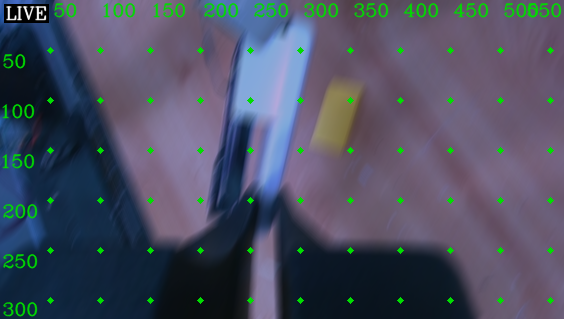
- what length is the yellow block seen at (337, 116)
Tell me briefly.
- Looks like 0.051 m.
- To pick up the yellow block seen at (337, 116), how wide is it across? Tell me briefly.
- 0.026 m
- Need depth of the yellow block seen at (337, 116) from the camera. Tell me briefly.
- Roughly 0.217 m.
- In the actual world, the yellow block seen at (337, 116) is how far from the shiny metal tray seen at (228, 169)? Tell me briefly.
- Around 0.114 m.
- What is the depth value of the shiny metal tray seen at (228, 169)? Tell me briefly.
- Looks like 0.133 m.
